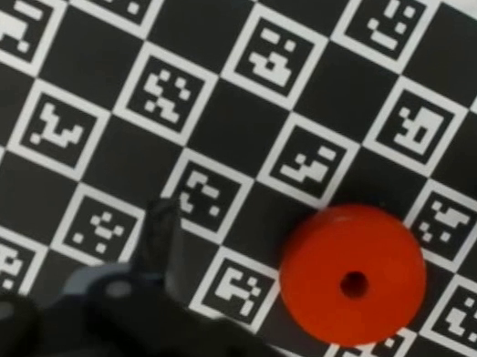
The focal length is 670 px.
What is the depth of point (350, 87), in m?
0.166
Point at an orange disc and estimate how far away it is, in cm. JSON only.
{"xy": [353, 275], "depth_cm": 17.3}
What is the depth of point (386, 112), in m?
0.167
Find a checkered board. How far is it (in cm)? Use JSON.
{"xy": [138, 27], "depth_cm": 16.1}
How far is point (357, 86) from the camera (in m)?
0.166
